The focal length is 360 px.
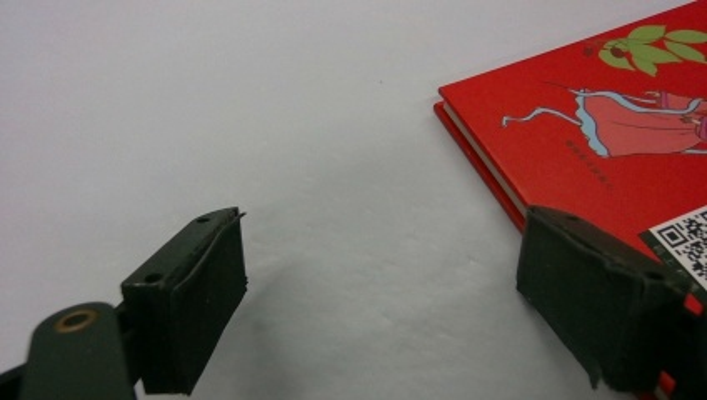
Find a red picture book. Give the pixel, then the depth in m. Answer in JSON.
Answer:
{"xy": [601, 150], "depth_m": 0.108}

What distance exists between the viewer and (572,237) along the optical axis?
72 millimetres

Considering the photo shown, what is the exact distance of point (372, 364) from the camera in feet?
0.31

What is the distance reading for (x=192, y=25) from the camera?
0.607ft

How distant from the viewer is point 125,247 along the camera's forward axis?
120 mm

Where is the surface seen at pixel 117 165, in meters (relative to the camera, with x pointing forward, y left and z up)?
(0.139, 0.091, 0.013)

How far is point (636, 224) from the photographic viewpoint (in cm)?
9.5

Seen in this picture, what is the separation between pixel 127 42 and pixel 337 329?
0.18 meters

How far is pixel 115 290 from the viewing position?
11.2cm

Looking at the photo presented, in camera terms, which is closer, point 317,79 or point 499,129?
point 499,129

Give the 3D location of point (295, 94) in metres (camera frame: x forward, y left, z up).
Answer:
(0.151, 0.024, 0.044)

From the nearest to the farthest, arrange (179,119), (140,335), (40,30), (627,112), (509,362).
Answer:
1. (140,335)
2. (509,362)
3. (627,112)
4. (179,119)
5. (40,30)

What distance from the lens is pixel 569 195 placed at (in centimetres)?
10.2

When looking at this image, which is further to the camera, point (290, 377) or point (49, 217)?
point (49, 217)

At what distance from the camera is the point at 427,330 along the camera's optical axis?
3.84 inches

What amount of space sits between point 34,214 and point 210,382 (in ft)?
0.32

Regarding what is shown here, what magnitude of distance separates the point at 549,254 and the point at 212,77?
0.494 ft

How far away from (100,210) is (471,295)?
0.13m
